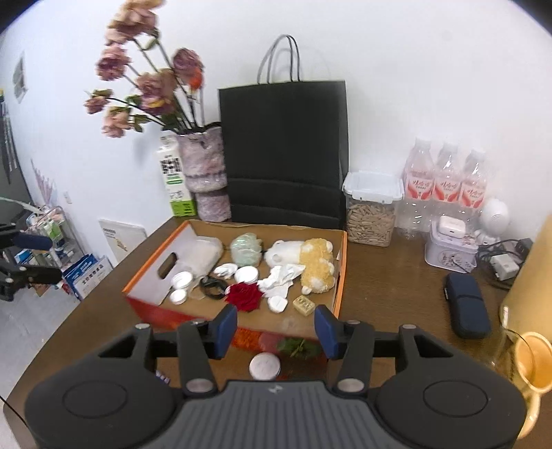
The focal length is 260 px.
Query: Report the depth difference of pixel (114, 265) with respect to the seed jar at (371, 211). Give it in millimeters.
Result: 920 millimetres
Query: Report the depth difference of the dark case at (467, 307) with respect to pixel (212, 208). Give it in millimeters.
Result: -299 millimetres
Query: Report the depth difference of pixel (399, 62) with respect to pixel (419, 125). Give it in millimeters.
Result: -61 millimetres
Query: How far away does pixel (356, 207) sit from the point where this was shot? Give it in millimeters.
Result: 472 millimetres
